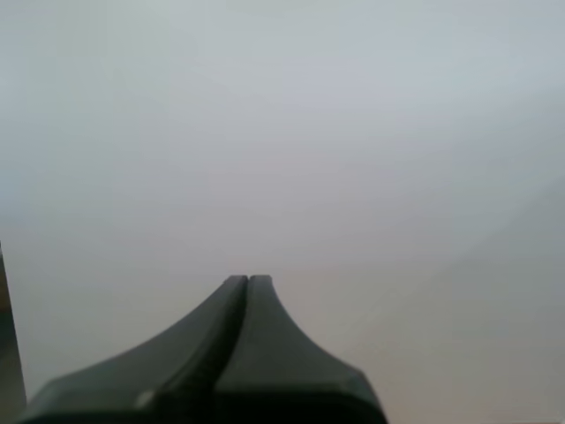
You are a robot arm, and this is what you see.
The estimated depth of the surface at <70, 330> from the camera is 58 cm.
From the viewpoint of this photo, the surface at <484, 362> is 59 cm away.
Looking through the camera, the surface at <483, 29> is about 53 cm away.
